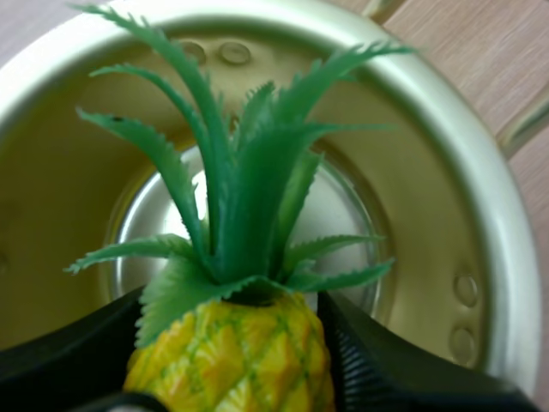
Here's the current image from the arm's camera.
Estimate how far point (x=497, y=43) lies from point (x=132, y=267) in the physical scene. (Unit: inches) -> 8 in
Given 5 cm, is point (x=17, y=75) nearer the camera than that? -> no
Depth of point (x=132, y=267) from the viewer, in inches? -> 6 in
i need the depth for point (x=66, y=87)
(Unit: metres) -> 0.10 m
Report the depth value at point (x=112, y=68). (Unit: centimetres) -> 10 cm
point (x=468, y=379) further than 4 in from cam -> no
